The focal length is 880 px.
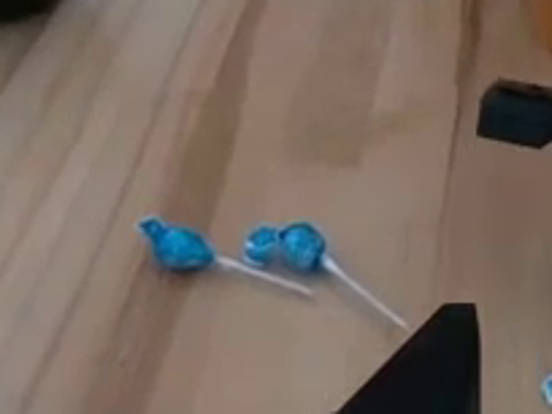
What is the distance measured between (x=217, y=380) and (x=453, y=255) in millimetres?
123

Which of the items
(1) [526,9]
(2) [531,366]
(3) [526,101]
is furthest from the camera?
(1) [526,9]

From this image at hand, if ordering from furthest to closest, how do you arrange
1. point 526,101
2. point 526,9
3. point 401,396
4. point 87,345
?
point 526,9 → point 87,345 → point 526,101 → point 401,396

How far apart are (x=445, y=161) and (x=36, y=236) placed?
0.677ft

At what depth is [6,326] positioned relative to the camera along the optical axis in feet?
1.388

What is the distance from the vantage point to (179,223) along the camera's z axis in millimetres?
450

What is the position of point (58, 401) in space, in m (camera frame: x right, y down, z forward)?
(-0.089, 0.082, 0.394)

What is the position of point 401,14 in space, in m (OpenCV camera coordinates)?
(0.078, -0.119, 0.536)

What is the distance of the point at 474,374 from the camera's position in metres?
0.085

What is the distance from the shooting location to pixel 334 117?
1.589ft

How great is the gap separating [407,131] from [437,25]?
0.091 meters

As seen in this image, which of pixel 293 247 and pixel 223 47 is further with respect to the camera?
pixel 223 47

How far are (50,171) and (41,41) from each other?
107 millimetres

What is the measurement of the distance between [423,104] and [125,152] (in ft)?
0.531

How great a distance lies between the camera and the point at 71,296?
42.8 centimetres

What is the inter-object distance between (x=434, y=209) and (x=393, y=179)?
28 mm

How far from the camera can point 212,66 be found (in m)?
0.521

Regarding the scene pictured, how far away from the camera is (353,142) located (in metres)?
0.471

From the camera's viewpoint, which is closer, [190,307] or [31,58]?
[190,307]

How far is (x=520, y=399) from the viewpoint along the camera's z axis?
0.365 m

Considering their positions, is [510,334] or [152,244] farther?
[152,244]

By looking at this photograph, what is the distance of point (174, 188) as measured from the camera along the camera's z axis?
0.465 meters

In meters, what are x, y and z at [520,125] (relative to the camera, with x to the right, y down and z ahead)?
(0.098, -0.033, 0.341)
